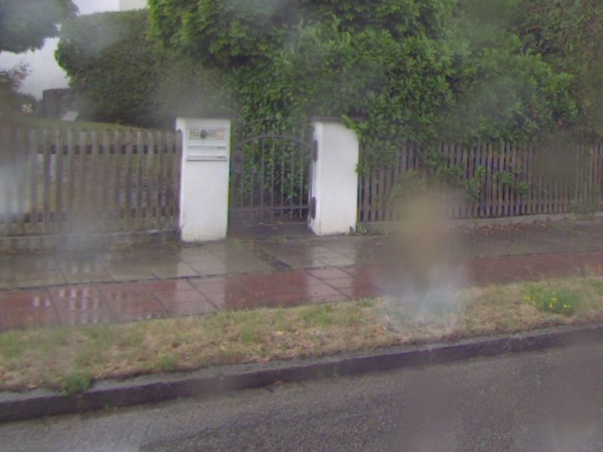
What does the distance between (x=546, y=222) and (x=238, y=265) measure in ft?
15.0

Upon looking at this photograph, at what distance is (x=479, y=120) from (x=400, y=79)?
1.37 metres

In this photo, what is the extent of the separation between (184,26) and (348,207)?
9.26 feet

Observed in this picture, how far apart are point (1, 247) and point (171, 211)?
5.17 ft

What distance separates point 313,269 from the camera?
9294 millimetres

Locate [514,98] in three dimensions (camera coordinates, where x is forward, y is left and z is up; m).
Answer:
(10.16, -2.84, 1.63)

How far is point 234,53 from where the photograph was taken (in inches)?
416

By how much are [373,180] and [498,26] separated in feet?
10.7

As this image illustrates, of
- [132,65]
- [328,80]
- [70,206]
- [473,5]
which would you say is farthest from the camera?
[132,65]

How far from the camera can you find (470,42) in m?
10.6

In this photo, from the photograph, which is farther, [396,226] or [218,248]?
[396,226]

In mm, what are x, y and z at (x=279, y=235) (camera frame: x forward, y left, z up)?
(8987, 215, -96)

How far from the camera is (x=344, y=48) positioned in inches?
354

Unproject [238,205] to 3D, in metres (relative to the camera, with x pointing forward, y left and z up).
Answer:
(9.15, 0.67, 0.23)

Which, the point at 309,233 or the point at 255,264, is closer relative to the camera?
the point at 255,264

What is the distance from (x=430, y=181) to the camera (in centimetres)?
991

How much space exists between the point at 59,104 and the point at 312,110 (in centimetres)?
1856

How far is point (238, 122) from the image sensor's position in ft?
33.6

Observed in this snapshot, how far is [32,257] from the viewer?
316 inches

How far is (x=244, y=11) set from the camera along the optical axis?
910 centimetres

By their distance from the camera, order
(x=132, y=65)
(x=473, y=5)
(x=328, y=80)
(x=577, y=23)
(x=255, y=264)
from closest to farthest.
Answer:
(x=255, y=264) < (x=328, y=80) < (x=577, y=23) < (x=473, y=5) < (x=132, y=65)

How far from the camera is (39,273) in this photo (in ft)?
26.2

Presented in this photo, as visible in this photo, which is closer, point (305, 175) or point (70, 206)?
point (70, 206)
